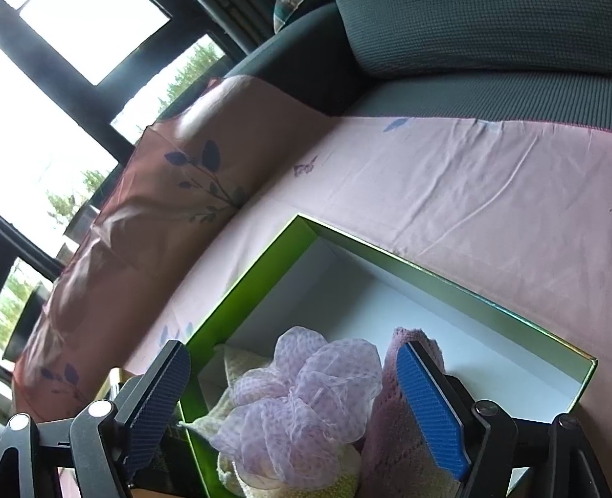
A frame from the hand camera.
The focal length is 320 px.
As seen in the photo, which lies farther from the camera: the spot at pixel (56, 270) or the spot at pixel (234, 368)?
Probably the spot at pixel (56, 270).

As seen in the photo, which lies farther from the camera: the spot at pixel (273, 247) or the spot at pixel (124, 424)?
Probably the spot at pixel (273, 247).

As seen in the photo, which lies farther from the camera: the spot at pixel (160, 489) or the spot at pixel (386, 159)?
Probably the spot at pixel (386, 159).

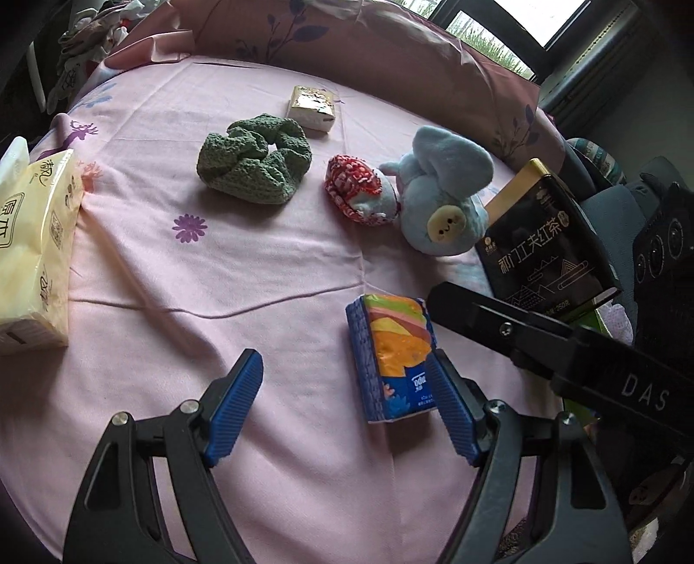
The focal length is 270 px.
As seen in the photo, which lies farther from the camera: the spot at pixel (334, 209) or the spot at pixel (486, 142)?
Probably the spot at pixel (486, 142).

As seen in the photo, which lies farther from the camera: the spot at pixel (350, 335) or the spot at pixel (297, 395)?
Probably the spot at pixel (350, 335).

